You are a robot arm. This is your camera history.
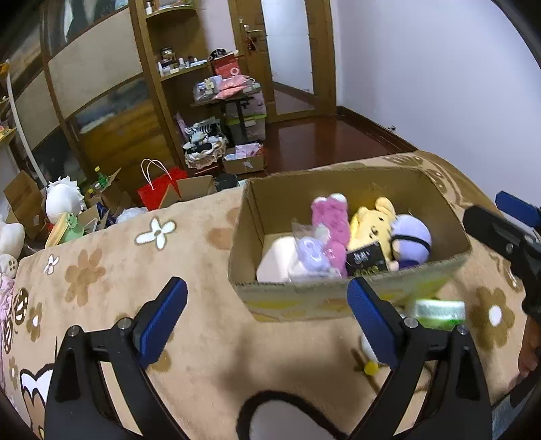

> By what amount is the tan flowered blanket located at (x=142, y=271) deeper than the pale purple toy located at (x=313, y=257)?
About 0.121 m.
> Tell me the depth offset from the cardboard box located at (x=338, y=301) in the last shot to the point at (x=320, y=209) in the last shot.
The point at (x=320, y=209) in the last shot is farther by 0.067 m.
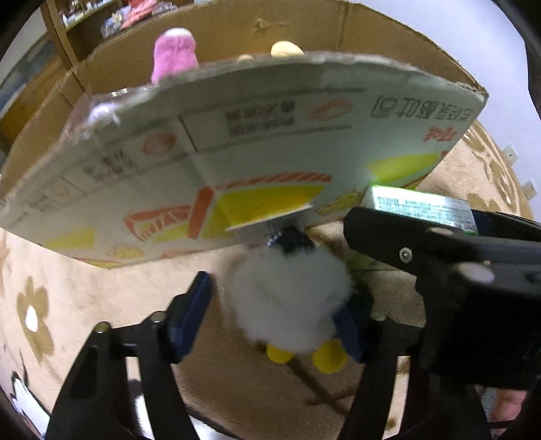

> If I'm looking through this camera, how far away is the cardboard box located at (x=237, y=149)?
Maybe 0.044 m.
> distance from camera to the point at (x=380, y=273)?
It's roughly 0.116 m from the lens.
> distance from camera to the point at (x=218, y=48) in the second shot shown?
Somewhere near 0.117 m.
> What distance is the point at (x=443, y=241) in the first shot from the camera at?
Looks like 0.185 m.
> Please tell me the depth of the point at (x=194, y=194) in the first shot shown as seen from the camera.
0.833 m from the camera.
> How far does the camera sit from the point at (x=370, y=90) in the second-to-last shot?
It's 1.355 m away.
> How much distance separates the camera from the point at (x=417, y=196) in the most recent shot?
About 0.075 m.
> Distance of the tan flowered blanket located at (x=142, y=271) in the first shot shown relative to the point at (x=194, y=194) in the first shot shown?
That's roughly 0.564 m.
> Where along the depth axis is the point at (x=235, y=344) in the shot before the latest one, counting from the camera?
I'd estimate 0.217 m.
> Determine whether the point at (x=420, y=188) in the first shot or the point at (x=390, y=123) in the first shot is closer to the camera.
The nearer one is the point at (x=420, y=188) in the first shot.
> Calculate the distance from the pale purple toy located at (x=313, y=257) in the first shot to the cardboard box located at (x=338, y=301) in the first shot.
Close to 0.050 m.
